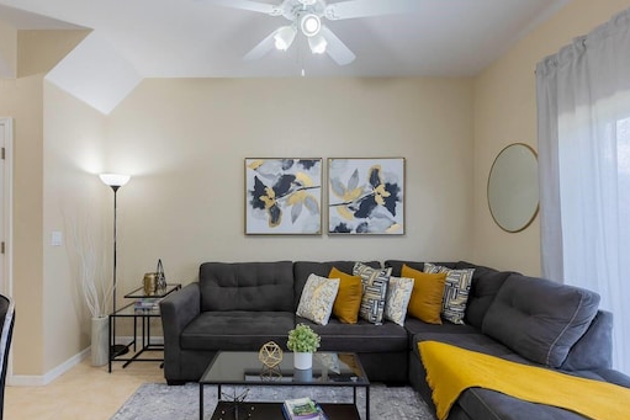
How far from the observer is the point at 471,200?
3.91 meters

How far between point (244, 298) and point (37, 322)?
1668 mm

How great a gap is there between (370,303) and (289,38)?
6.80ft

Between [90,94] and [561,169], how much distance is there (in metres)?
3.88

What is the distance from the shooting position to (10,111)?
2.82m

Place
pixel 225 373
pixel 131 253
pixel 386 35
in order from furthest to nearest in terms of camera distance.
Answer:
pixel 131 253 > pixel 386 35 > pixel 225 373

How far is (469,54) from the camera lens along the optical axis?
3438 mm

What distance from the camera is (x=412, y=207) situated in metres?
3.85

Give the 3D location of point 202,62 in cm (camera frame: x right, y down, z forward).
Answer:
(-105, -137, 341)

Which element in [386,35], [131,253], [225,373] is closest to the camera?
[225,373]

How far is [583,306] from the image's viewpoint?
83.9 inches

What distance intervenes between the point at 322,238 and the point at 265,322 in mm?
1146

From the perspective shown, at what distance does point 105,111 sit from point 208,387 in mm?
2865

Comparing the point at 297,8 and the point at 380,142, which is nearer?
the point at 297,8

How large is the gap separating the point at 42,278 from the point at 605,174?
3935 millimetres

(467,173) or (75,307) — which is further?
(467,173)

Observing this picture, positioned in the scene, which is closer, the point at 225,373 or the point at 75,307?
the point at 225,373

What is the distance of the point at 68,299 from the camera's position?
3.09 meters

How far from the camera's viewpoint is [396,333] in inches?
112

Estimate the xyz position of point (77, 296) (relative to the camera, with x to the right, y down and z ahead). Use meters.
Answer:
(-2.18, 0.79, 3.21)

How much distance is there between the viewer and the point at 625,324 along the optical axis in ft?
6.88

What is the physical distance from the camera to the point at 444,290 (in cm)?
314

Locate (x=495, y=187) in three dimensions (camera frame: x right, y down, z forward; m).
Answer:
(1.64, -0.20, 3.49)
